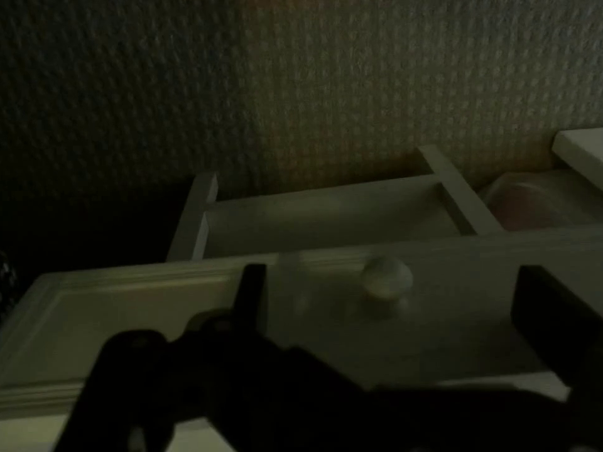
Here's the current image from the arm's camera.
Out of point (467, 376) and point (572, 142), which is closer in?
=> point (467, 376)
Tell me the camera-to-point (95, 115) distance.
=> approx. 61.2 cm
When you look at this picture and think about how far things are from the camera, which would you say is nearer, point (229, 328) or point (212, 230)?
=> point (229, 328)
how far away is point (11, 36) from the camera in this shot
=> approx. 55.4 cm
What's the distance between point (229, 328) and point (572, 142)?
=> approx. 64.9 cm
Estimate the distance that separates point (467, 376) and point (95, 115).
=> approx. 60.0 cm
